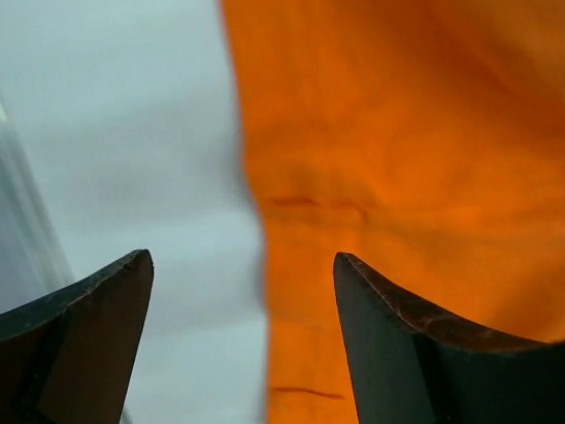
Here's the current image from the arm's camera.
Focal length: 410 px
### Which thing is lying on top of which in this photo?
The orange cloth is lying on the white surface.

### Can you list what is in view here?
orange cloth, white surface, two black gripper fingers

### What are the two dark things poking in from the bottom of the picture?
black gripper fingers

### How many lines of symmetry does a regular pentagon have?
A regular pentagon has five lines of symmetry.

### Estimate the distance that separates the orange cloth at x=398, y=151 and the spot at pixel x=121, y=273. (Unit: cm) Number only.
16.4

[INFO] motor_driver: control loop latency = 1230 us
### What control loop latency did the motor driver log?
1230 us

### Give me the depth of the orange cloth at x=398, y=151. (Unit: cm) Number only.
22.6

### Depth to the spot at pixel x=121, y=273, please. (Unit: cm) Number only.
11.6

